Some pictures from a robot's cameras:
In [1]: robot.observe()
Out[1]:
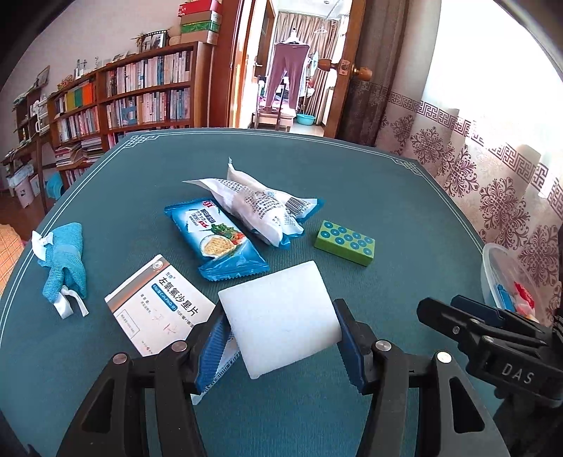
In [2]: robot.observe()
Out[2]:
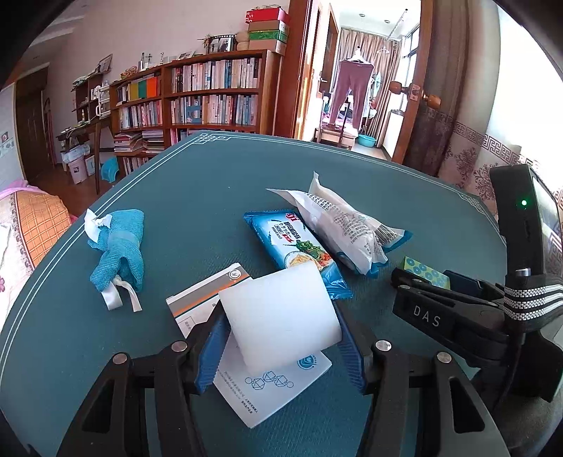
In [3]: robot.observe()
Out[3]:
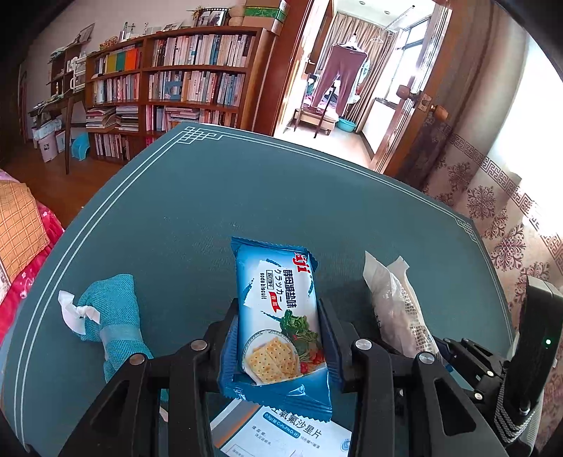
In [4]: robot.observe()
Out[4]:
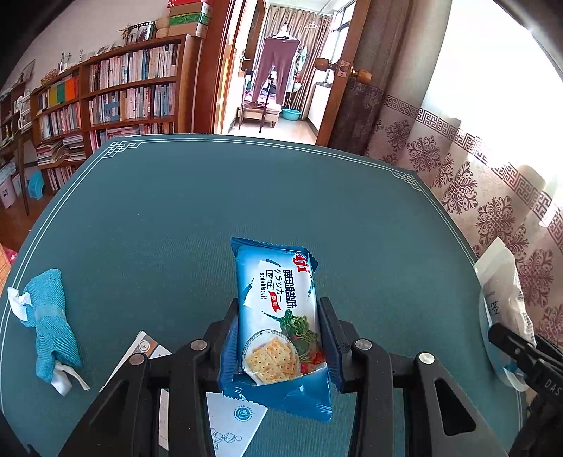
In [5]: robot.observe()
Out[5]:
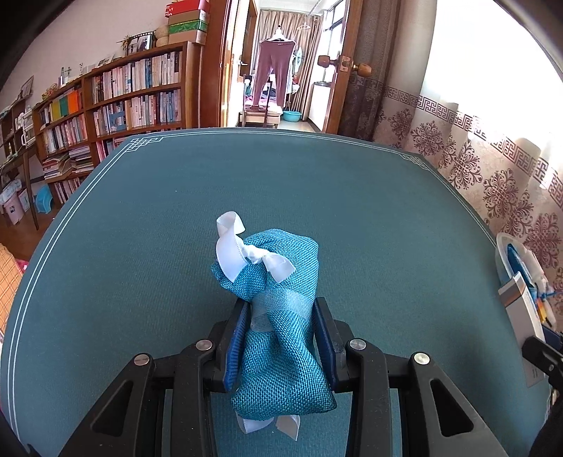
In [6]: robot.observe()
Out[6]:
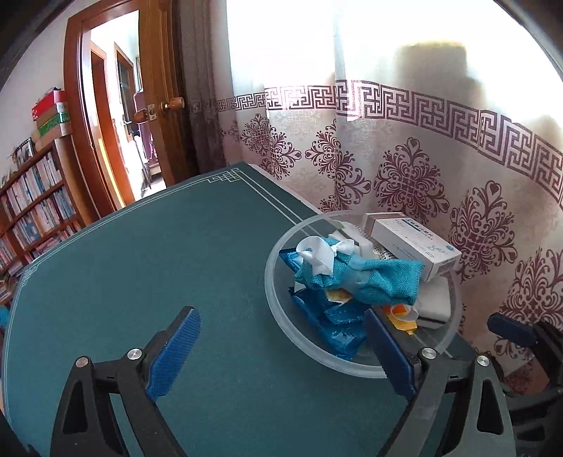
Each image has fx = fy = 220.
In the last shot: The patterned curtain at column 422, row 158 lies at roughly 23.7 cm from the camera.
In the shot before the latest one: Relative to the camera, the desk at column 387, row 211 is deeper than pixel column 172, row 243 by 8.1 cm.
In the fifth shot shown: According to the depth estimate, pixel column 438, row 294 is 18.0 cm from the camera.
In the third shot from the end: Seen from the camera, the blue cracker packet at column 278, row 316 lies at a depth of 10.4 cm.
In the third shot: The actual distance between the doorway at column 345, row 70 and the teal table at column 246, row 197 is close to 250.9 cm.
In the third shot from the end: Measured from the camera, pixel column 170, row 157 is 30.2 cm away.
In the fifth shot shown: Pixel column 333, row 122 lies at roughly 61.7 cm from the camera.
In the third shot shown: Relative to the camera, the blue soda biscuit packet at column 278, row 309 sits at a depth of 10.8 cm.
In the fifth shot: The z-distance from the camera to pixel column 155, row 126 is 100.5 cm.
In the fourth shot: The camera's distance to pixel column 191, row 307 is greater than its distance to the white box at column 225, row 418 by 6.3 cm.
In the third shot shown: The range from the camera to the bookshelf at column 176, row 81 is 93.5 cm.
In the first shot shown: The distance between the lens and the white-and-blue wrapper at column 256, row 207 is 18.3 cm.
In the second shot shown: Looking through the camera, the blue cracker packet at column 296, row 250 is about 17.6 cm away.
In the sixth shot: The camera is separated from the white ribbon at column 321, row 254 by 14.9 cm.
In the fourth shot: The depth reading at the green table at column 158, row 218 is 21.5 cm.
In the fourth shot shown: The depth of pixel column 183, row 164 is 29.3 cm.
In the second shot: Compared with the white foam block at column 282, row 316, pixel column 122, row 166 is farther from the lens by 157.8 cm.
